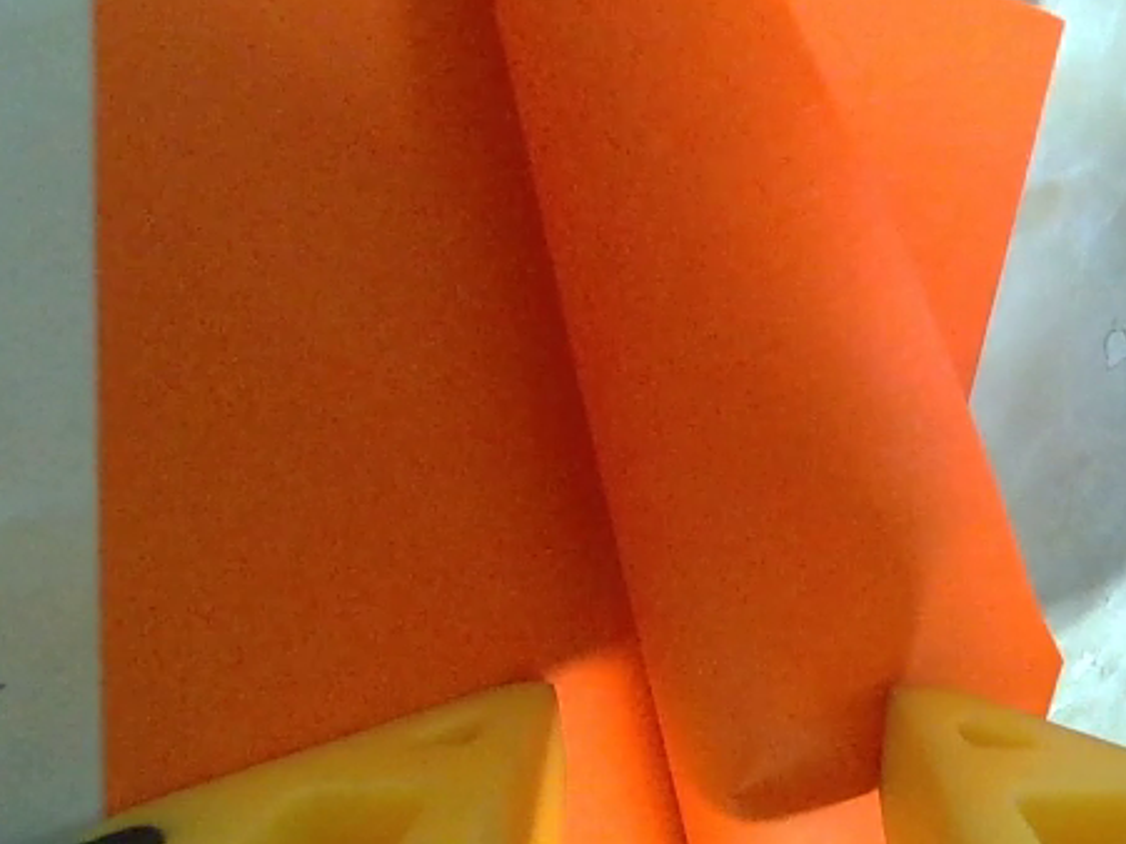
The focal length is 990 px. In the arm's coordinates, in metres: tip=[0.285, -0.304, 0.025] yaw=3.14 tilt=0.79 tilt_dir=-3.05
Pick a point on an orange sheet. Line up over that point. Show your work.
Orange sheet: pixel (358, 513)
Where the gripper would land: (718, 731)
Error right in the picture ≈ -0.026 m
Error up in the picture ≈ 0.030 m
Picture right, in the arm's axes = (cos(yaw), sin(yaw)) = (cos(3.14), sin(3.14)) = (-1.000, 0.002)
Picture up, in the arm's axes = (-sin(yaw), cos(yaw)) = (-0.002, -1.000)
Move = error right · picture right + error up · picture up = -0.026 · (-1.000, 0.002) + 0.030 · (-0.002, -1.000) = (0.026, -0.030) m
New position = tip + move = (0.285, -0.304) + (0.026, -0.030) = (0.311, -0.334) m
Length of the move = √(0.026² + (-0.030)²) = 0.040 m
Lined up to begin with (within 0.02 m)? 0.040 ≥ 0.02, so no
